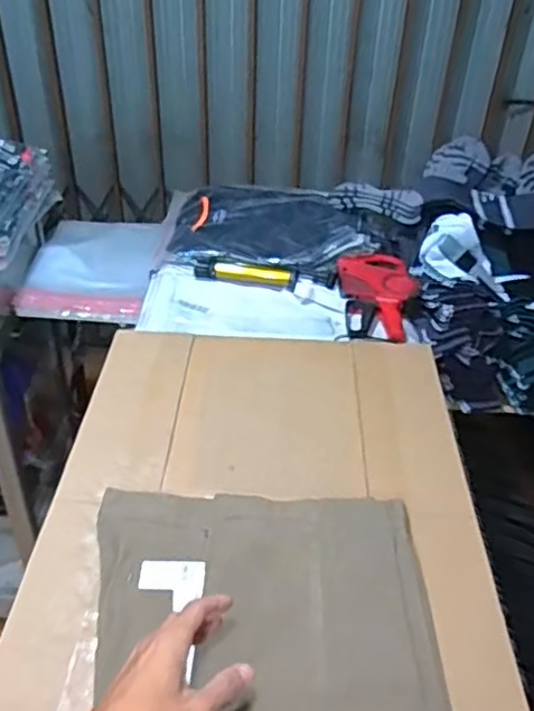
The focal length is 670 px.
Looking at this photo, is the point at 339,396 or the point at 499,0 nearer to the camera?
the point at 339,396

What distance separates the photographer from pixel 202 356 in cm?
104.1

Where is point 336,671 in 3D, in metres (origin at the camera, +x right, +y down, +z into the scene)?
(0.065, 0.294, 0.623)

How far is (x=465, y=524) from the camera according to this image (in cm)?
76.9

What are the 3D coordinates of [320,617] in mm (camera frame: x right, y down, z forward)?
(53, 258, 658)

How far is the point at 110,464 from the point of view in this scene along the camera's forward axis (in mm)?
839

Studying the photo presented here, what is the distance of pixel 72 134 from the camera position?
223.4cm

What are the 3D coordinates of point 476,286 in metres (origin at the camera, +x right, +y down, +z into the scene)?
(0.333, -0.110, 1.077)

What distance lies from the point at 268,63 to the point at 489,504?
1481 mm

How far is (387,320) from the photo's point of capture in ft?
3.62

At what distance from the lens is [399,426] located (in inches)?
36.26

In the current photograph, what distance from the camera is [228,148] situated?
221.9 centimetres

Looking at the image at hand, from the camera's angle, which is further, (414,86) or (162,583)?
(414,86)

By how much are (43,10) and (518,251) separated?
162.5 centimetres

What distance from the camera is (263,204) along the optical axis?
1.37m

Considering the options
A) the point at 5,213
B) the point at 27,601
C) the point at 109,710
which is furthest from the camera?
the point at 5,213

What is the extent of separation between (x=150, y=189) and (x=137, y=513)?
1.74 m

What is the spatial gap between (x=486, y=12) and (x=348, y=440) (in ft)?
5.34

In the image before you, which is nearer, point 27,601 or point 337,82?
point 27,601

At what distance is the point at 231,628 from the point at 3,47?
82.75 inches

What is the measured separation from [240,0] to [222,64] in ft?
0.61

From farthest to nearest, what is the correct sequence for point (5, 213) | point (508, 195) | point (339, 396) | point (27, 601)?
point (508, 195)
point (5, 213)
point (339, 396)
point (27, 601)

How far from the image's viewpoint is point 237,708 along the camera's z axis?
59.0 cm
